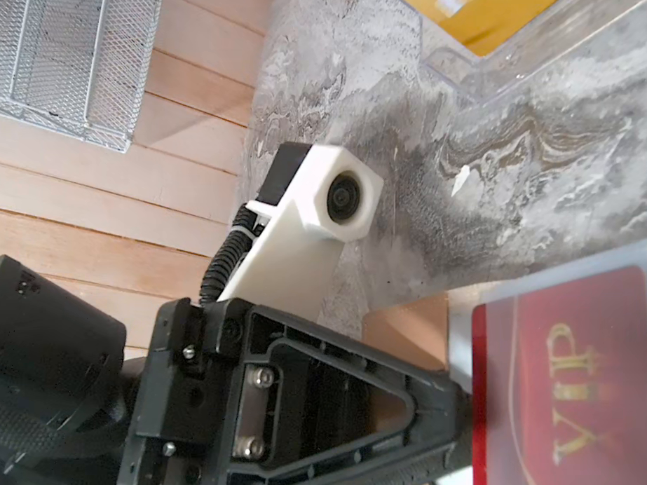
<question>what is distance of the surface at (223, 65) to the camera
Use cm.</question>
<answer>The surface at (223, 65) appears at a camera distance of 69.9cm.</answer>
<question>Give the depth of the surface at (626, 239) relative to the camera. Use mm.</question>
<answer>In camera coordinates, the surface at (626, 239) has a depth of 123mm.</answer>
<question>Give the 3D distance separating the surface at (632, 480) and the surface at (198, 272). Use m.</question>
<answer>A straight line from the surface at (632, 480) to the surface at (198, 272) would be 0.662m long.</answer>
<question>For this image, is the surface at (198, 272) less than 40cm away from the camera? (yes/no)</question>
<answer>No</answer>
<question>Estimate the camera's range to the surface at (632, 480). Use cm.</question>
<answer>The surface at (632, 480) appears at a camera distance of 8.2cm.</answer>
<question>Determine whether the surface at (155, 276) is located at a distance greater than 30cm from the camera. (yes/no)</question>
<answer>Yes</answer>
